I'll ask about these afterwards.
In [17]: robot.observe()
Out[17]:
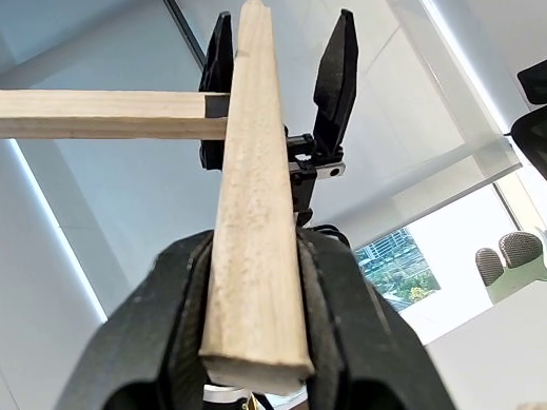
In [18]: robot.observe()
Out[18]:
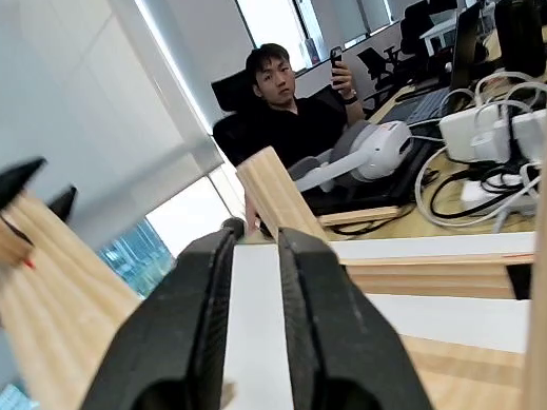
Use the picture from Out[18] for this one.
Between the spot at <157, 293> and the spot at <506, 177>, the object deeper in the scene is the spot at <506, 177>.
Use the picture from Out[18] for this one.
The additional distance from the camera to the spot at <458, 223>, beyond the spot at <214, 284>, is 39.5 cm.
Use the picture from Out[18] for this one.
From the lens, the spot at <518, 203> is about 41.9 cm away.
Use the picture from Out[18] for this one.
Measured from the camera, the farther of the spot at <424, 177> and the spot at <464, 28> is the spot at <464, 28>.
